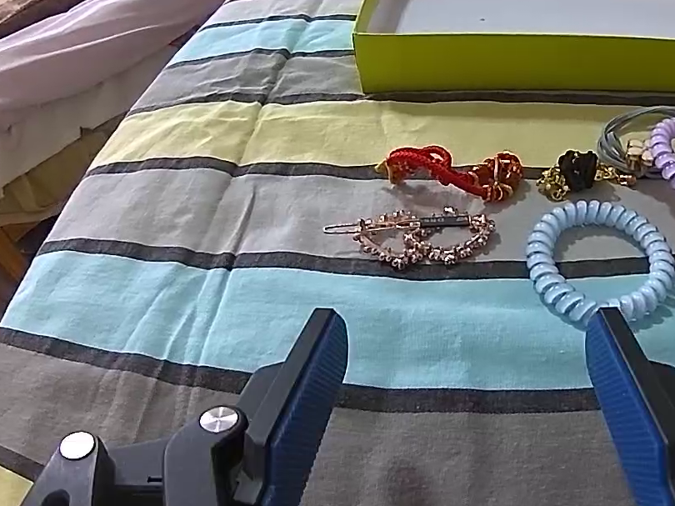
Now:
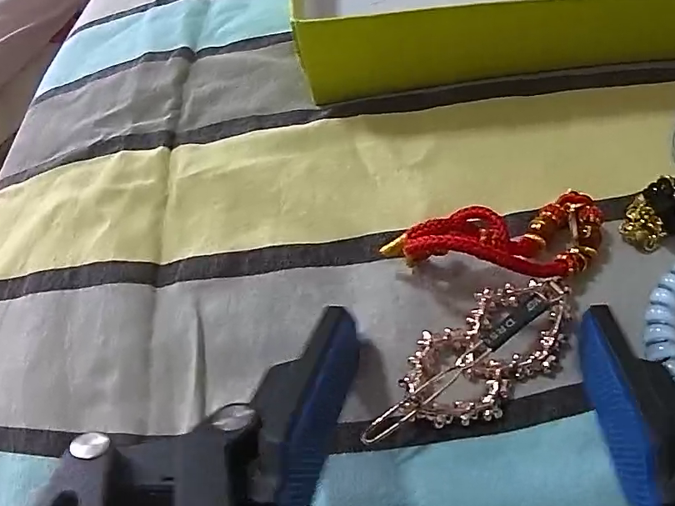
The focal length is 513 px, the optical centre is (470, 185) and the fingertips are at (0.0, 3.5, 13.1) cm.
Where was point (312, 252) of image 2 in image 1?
[335, 169]
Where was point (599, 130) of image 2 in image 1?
[546, 126]
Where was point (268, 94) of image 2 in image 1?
[334, 83]
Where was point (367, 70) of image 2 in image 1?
[397, 72]
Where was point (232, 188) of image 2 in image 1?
[295, 130]
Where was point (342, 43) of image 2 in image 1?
[382, 51]
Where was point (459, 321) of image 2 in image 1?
[405, 212]
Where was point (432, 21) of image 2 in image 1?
[443, 42]
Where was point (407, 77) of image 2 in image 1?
[424, 82]
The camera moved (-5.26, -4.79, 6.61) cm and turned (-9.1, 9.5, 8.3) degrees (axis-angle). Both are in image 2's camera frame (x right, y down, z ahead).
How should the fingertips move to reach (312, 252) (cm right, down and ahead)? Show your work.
In image 1: (335, 169)
Lens distortion: small
Corrected for the turn = (335, 169) rotated by (9.1, -9.5, -8.3) degrees = (229, 111)
Parallax in y = 111 - 252 = -141 px
Pixels from centre = 111 - 185 = -74 px
Depth = (focal length · move down - pixels from centre · move ahead) / parallax = (513 · (-4.79) - (-74) · 6.61) / (-141) = (-2457.27 - (-489.14)) / (-141) = -1968.13 / (-141) = 14.0 cm
Right of the camera ≈ -4.5 cm
Down from the camera ≈ 1.9 cm
Offset = (right, down, depth) - fingertips = (-4.5, 1.9, 14.0) - (0.0, 3.5, 13.1) = (-4.5, -1.6, 0.9) cm
Between the fingers? maybe
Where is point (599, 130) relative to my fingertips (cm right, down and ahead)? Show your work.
In image 1: (546, 126)
Lens distortion: small
Corrected for the turn = (546, 126) rotated by (9.1, -9.5, -8.3) degrees = (446, 38)
Parallax in x = 446 - 599 = -153 px
Pixels from centre = 446 - 470 = -24 px
Depth = (focal length · move right - pixels from centre · move ahead) / parallax = (513 · (-5.26) - (-24) · 6.61) / (-153) = (-2698.38 - (-158.64)) / (-153) = -2539.74 / (-153) = 16.6 cm
Right of the camera = (x - centre x) · depth / focal length = (599 - 470) · 16.6 / 513 = 4.2 cm
Down from the camera = (y - centre y) · depth / focal length = (130 - 185) · 16.6 / 513 = -1.8 cm
Offset = (right, down, depth) - fingertips = (4.2, -1.8, 16.6) - (0.0, 3.5, 13.1) = (4.2, -5.3, 3.5) cm
Between the fingers? no
